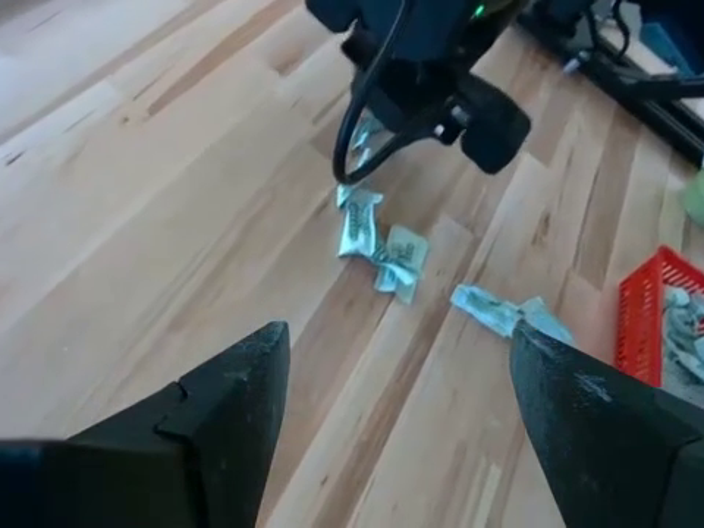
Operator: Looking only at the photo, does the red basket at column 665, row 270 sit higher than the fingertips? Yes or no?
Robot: Yes.
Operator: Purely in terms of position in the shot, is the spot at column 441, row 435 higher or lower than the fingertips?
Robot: Lower.
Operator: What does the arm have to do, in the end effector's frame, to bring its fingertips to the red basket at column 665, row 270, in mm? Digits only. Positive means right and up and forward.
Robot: (273, -98, 322)
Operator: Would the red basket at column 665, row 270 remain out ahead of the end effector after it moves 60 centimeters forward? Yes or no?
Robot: No.
